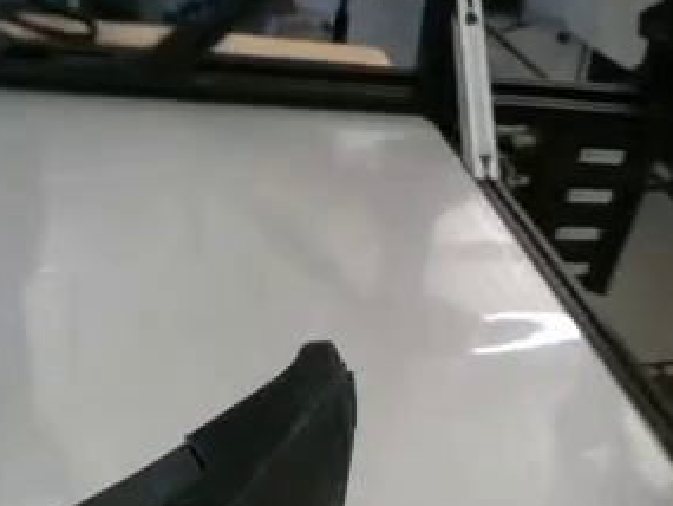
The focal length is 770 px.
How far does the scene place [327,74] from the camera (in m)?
0.705

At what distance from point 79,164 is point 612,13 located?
313.3 centimetres

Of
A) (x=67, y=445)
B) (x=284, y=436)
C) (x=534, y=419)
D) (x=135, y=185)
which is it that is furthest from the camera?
(x=135, y=185)

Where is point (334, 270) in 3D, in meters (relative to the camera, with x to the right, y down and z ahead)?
(0.000, 0.011, 0.483)

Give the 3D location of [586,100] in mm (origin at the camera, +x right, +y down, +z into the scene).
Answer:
(257, -157, 758)

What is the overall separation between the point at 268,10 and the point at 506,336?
0.349m

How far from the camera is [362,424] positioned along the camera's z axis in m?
0.367

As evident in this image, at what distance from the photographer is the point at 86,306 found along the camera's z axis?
416 millimetres

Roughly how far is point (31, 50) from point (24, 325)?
32.5 centimetres

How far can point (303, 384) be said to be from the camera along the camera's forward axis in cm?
9.1

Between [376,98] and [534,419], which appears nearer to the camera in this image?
[534,419]

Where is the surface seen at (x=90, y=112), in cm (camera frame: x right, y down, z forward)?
(-19.0, -11.1, 63.6)

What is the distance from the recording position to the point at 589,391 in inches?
16.24

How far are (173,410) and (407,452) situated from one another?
108mm

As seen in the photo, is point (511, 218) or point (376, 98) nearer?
point (511, 218)

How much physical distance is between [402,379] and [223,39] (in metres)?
0.370

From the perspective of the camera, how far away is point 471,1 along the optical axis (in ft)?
2.141

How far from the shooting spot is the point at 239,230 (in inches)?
19.95

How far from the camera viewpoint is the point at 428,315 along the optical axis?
45.4cm

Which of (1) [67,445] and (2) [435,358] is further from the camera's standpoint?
(2) [435,358]

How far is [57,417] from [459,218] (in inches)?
12.82

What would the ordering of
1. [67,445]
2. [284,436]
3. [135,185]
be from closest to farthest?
[284,436]
[67,445]
[135,185]

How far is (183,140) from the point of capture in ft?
2.012
